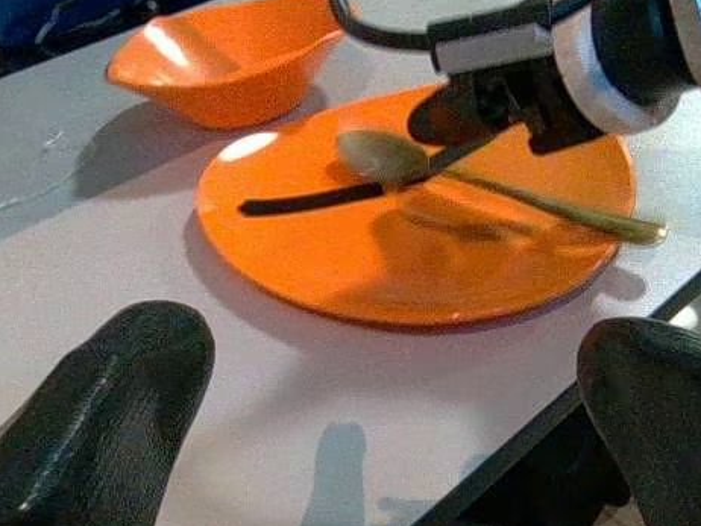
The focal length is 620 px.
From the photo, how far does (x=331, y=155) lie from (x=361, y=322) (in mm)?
145

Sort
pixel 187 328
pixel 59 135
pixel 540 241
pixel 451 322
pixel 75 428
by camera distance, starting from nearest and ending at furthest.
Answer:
pixel 75 428 < pixel 187 328 < pixel 451 322 < pixel 540 241 < pixel 59 135

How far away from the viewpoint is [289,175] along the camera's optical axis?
0.367 meters

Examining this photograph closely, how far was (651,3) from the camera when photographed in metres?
0.194

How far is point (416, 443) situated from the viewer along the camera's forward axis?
0.708 ft

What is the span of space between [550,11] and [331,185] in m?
0.203

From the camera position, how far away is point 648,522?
0.084 metres

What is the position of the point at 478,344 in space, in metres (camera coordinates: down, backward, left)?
(0.033, -0.246, -0.051)

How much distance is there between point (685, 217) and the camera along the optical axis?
0.289m

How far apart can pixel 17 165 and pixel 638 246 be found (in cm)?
43.3

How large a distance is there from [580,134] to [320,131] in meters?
0.198

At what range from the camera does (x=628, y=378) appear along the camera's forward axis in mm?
88

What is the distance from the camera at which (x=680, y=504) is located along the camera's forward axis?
7.7 cm

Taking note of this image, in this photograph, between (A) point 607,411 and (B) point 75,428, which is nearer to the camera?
(B) point 75,428

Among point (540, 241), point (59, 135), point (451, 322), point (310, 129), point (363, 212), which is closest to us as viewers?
point (451, 322)

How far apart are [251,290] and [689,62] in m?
0.198

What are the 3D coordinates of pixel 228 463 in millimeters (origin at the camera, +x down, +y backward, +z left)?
(72, -221, 44)

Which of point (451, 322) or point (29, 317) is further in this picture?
point (29, 317)

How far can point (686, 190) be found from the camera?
1.004ft

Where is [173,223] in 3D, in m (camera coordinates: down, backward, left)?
(-0.022, -0.359, 0.102)

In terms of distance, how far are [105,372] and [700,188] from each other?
0.312 meters

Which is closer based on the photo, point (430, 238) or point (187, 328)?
point (187, 328)

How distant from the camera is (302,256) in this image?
0.987ft
